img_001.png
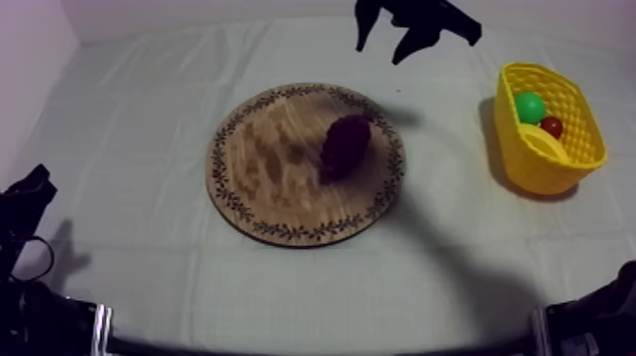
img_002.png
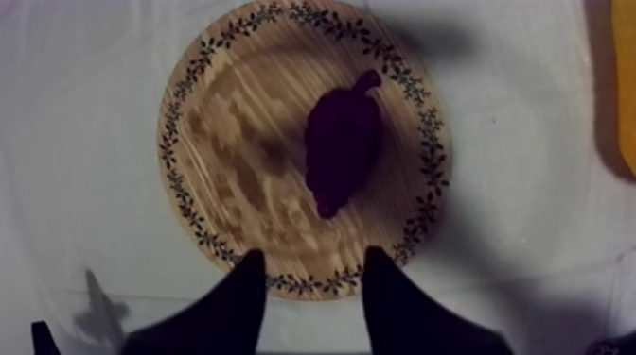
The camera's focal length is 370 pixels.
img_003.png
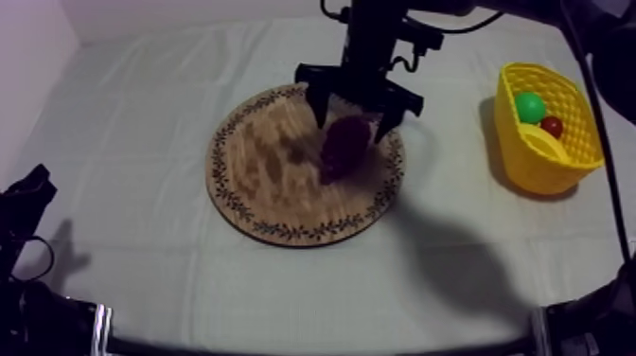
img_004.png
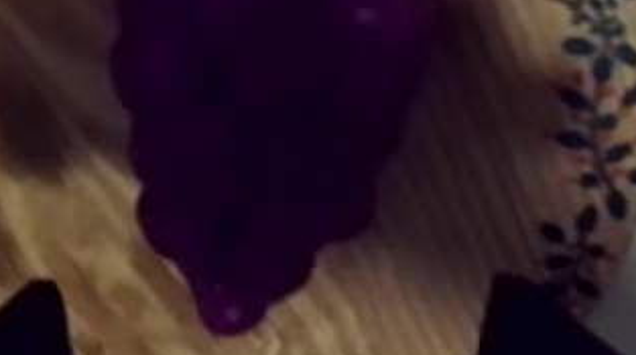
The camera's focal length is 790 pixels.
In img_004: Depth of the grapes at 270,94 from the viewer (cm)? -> 14cm
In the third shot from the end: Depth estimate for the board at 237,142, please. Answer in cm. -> 36cm
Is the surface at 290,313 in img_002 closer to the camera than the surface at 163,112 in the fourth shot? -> Nope
